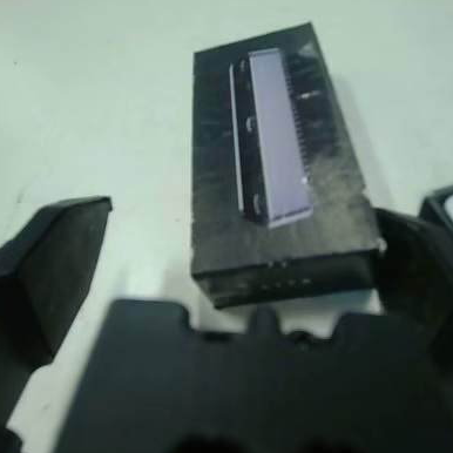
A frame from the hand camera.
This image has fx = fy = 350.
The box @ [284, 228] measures 6 cm across.
